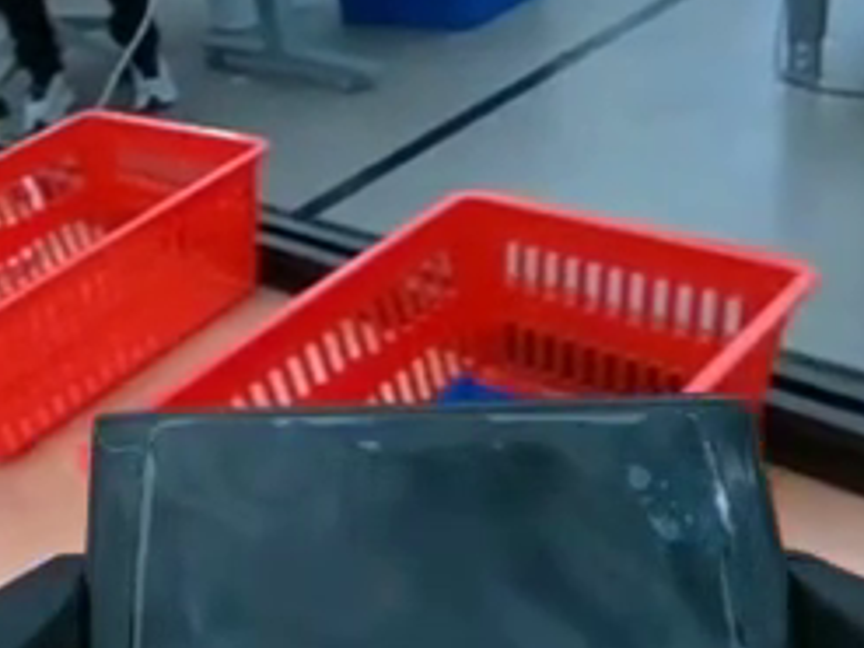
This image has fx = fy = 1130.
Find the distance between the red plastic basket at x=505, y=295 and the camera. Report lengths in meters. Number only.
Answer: 0.344
